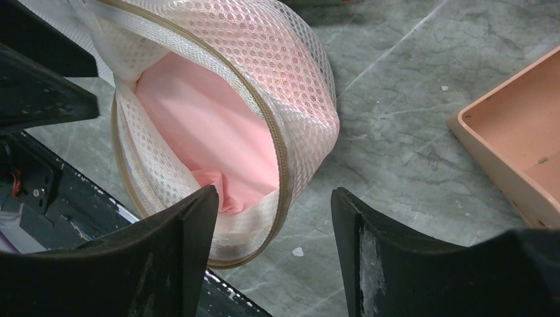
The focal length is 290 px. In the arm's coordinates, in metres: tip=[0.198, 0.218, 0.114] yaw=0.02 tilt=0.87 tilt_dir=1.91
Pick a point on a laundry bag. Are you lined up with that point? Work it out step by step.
Laundry bag: at (226, 118)
Going straight down, the gripper lands at: (322, 172)
Error right in the picture ≈ -0.048 m
Error up in the picture ≈ 0.043 m
Picture right, in the arm's axes = (cos(yaw), sin(yaw)) = (cos(0.02), sin(0.02)) = (1.000, 0.020)
Picture up, in the arm's axes = (-sin(yaw), cos(yaw)) = (-0.020, 1.000)
Move = error right × picture right + error up × picture up = -0.048 × (1.000, 0.020) + 0.043 × (-0.020, 1.000) = (-0.049, 0.042) m
New position = tip + move = (0.198, 0.218) + (-0.049, 0.042) = (0.149, 0.260) m
Length of the move = √((-0.049)² + 0.042²) = 0.065 m
Lined up (within 0.02 m)? 0.065 ≥ 0.02, so no
